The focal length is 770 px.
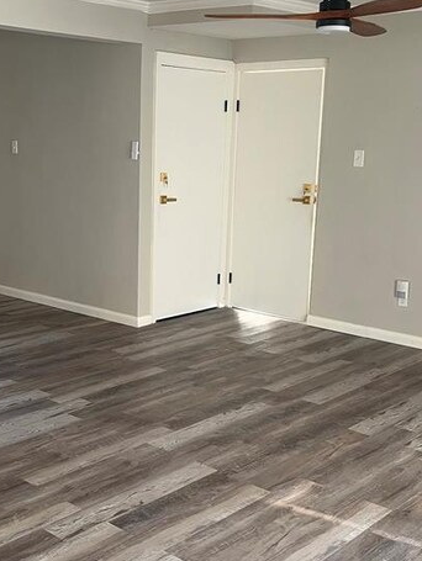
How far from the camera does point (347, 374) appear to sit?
16.2ft

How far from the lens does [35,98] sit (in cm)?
629

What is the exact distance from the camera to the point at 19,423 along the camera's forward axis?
394cm

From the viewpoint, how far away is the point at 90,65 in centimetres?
586

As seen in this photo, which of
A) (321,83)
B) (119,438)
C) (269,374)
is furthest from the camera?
(321,83)

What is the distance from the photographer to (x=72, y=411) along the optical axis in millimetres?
4137

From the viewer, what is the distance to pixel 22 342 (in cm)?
543

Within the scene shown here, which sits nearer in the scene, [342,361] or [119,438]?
[119,438]

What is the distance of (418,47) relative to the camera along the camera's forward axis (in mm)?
5273

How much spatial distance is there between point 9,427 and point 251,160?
128 inches

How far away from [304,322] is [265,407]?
1922mm

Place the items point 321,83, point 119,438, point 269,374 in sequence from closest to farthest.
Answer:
point 119,438 < point 269,374 < point 321,83

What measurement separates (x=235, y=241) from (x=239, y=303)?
1.77 feet

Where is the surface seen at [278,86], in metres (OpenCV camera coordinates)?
(0.52, -1.51, 6.04)

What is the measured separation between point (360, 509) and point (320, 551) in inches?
15.7

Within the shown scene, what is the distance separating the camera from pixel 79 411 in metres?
4.14

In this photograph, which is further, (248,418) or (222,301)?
(222,301)

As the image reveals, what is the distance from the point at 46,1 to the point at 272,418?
2955mm

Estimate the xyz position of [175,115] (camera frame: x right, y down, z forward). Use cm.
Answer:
(-27, -126, 587)

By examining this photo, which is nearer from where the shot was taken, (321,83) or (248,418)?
(248,418)

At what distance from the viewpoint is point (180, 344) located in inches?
215

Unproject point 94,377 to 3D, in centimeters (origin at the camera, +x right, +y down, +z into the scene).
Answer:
(-72, 60, 470)

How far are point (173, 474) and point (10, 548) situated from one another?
87cm
